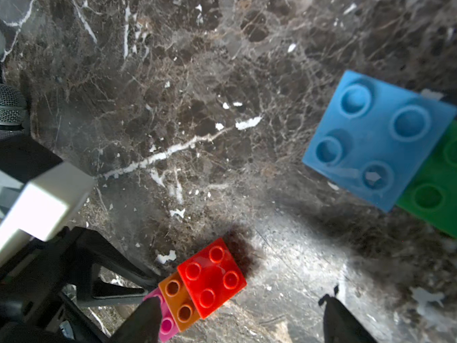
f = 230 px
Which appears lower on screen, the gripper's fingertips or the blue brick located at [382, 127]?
The gripper's fingertips.
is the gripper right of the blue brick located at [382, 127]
no
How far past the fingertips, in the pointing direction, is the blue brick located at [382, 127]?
Approximately 0.006 metres.
